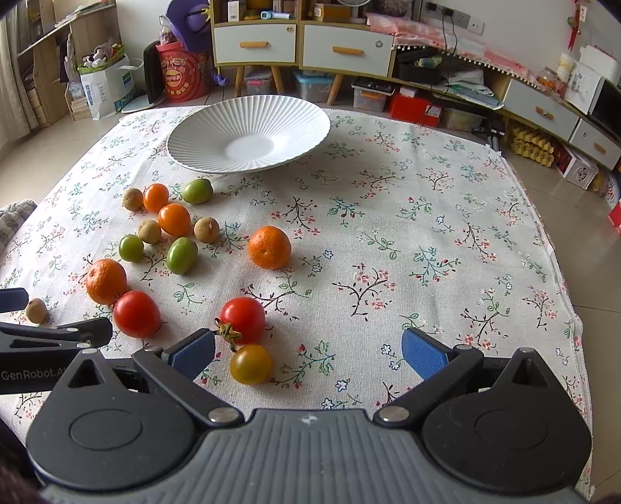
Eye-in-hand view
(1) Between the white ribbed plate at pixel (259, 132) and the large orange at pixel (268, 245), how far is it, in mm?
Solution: approximately 221 millimetres
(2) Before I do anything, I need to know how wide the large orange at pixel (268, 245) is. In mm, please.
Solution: approximately 36 millimetres
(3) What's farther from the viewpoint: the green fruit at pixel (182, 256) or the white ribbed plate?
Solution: the white ribbed plate
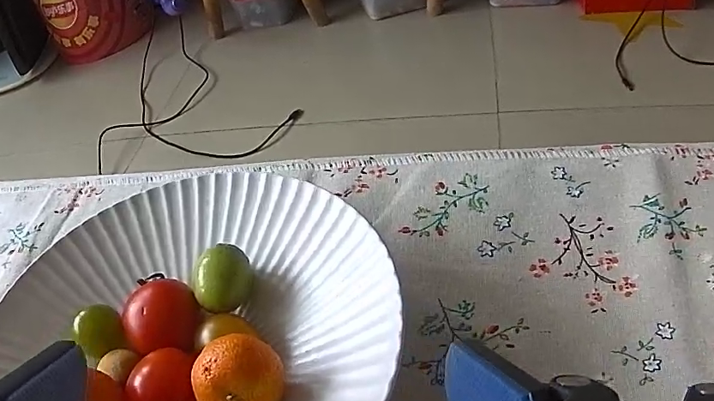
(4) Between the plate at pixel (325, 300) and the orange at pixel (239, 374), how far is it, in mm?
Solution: approximately 56 millimetres
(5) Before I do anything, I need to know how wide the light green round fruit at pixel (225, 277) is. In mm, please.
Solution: approximately 28 millimetres
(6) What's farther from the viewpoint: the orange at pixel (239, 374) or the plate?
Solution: the plate
